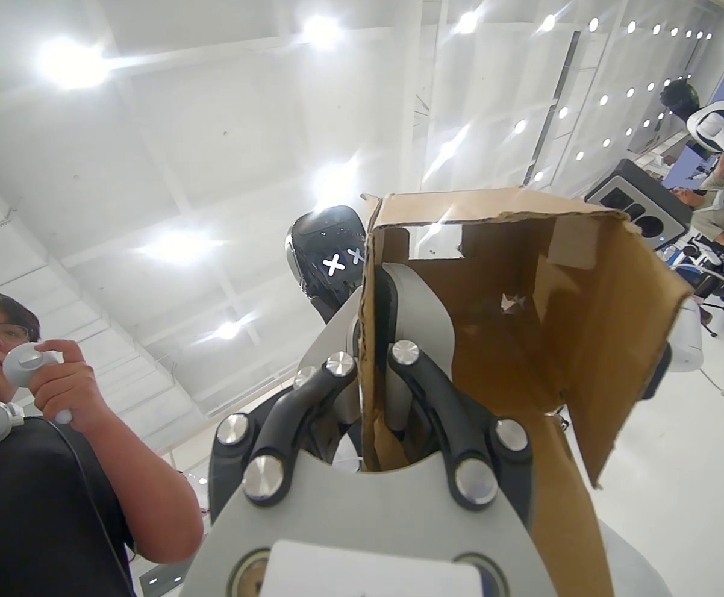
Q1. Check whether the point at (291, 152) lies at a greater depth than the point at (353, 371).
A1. yes

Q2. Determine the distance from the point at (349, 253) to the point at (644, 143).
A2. 849.3 centimeters

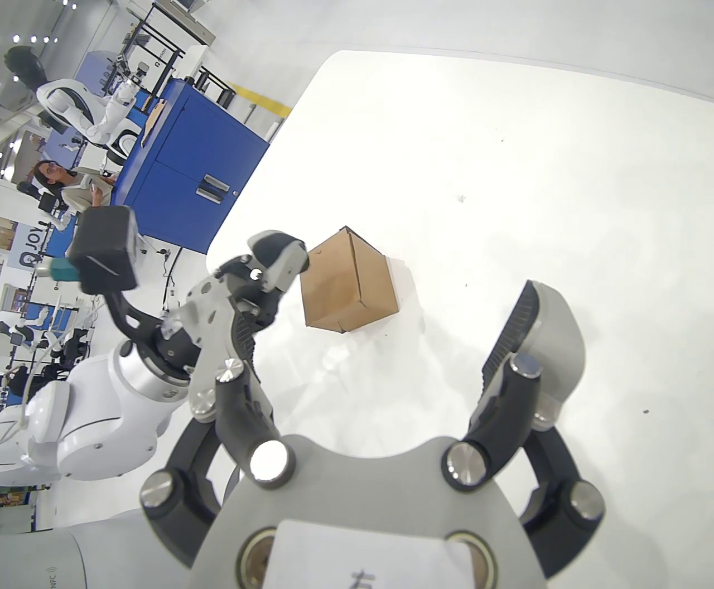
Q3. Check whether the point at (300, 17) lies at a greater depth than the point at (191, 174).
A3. yes

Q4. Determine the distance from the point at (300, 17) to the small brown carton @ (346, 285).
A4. 363.5 centimeters

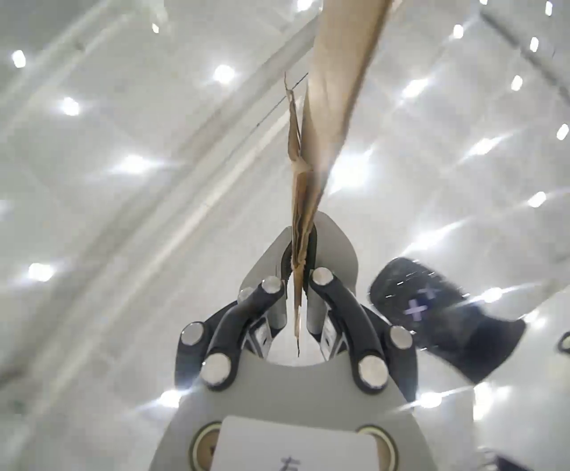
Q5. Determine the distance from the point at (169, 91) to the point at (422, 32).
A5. 464.7 centimeters

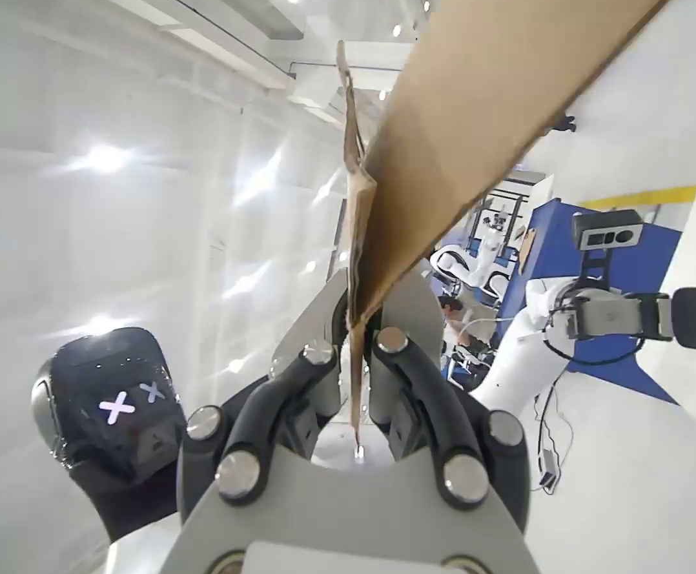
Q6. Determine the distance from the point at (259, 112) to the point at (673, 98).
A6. 451.5 centimeters

